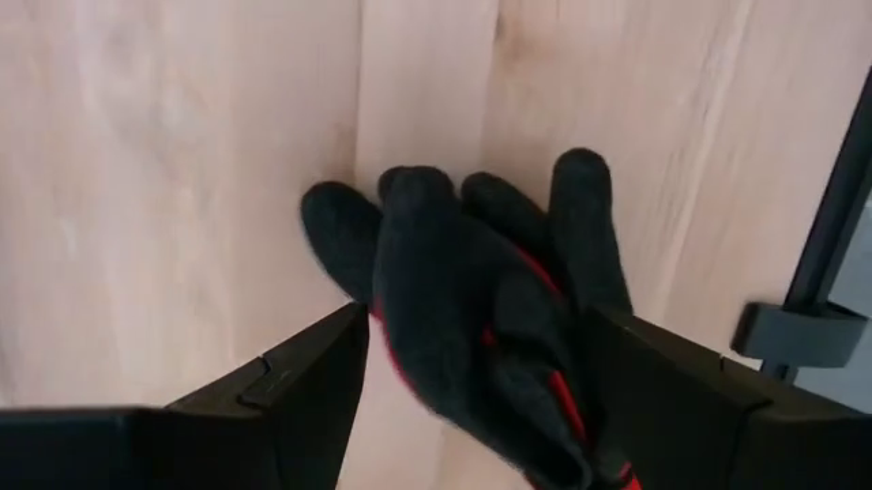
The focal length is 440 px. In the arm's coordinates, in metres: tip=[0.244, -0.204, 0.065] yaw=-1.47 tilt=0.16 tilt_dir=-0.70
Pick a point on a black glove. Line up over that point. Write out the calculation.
Black glove: pixel (470, 291)
Going straight down, the gripper lands at: (464, 294)
Gap right in the image ≈ 0.003 m
Gap up in the image ≈ 0.000 m
Image right, in the arm's axes = (cos(yaw), sin(yaw)) = (cos(-1.47), sin(-1.47)) = (0.101, -0.995)
Image up, in the arm's axes = (-sin(yaw), cos(yaw)) = (0.995, 0.101)
Move = gap right * image right + gap up * image up = 0.003 * (0.101, -0.995) + 0.000 * (0.995, 0.101) = (0.000, -0.003) m
Goal = tip + move = (0.244, -0.204) + (0.000, -0.003) = (0.244, -0.207) m
Length of the move = sqrt(0.000^2 + (-0.003)^2) = 0.003 m
Lined up already (within 0.02 m)? 0.003 < 0.02, so yes
